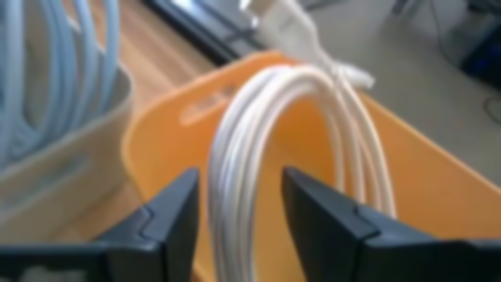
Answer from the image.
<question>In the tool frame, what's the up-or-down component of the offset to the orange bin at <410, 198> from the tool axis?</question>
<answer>down 4.7 cm</answer>
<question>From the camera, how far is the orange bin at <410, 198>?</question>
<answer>18.4 cm</answer>
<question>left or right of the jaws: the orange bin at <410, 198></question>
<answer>right</answer>
